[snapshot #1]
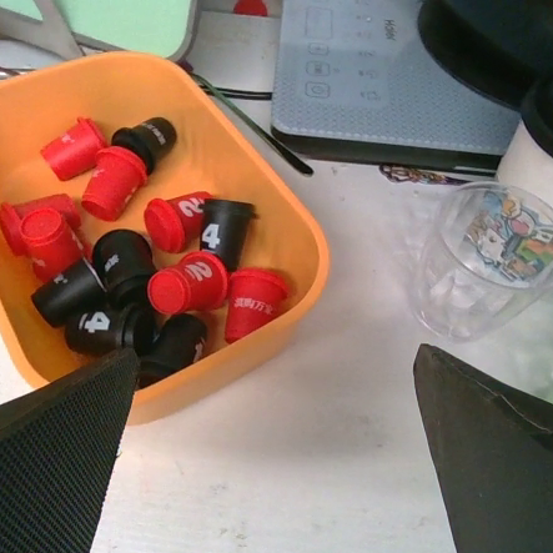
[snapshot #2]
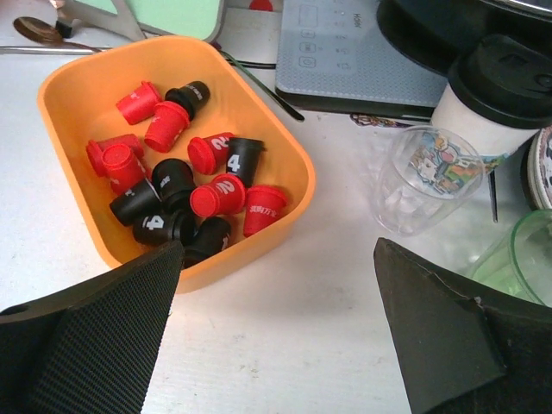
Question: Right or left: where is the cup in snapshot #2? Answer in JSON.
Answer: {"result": "right"}

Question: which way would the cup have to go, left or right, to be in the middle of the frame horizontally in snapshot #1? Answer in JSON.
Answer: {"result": "left"}

